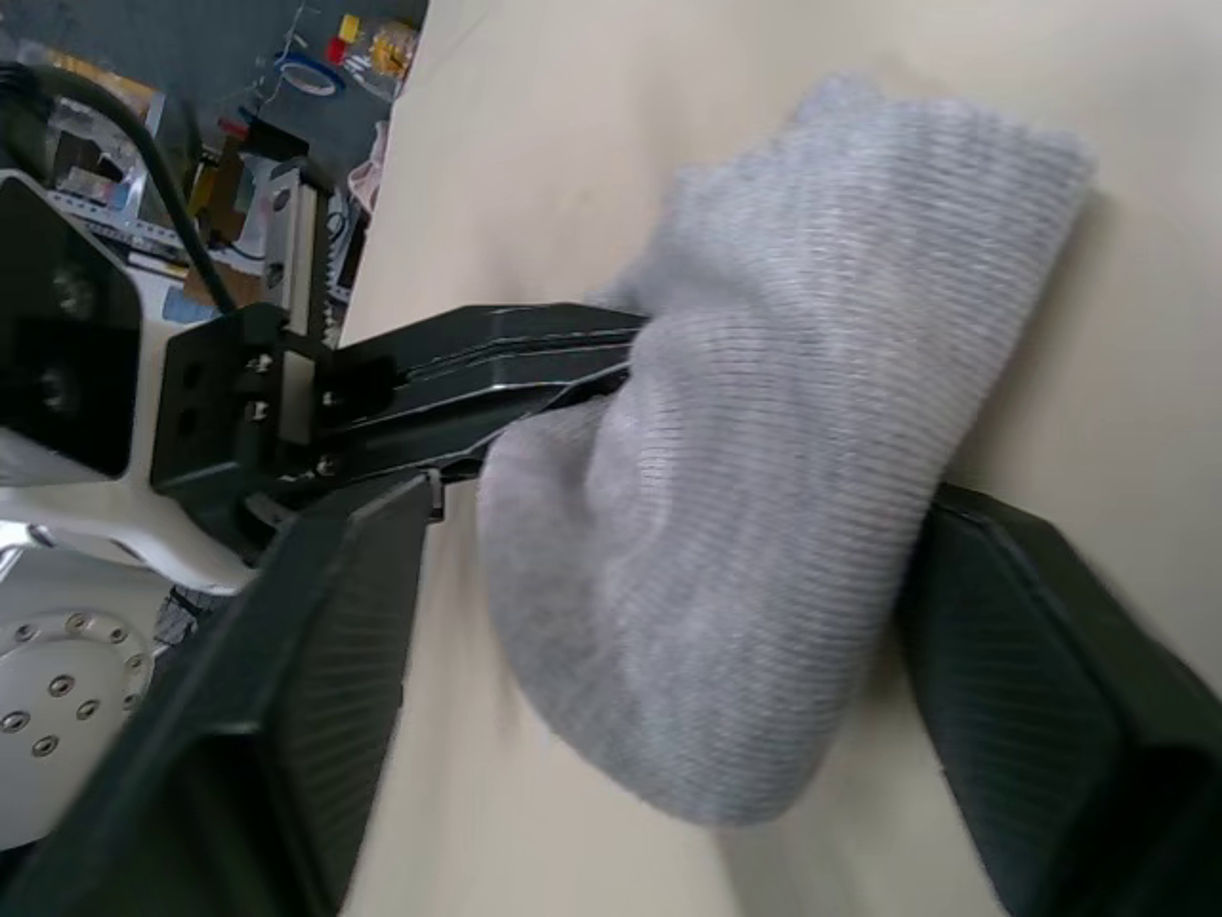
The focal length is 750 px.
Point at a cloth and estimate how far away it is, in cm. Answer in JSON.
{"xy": [697, 535], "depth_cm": 8.7}
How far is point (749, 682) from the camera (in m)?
0.079
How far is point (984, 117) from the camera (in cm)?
7.6
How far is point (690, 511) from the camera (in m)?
0.089
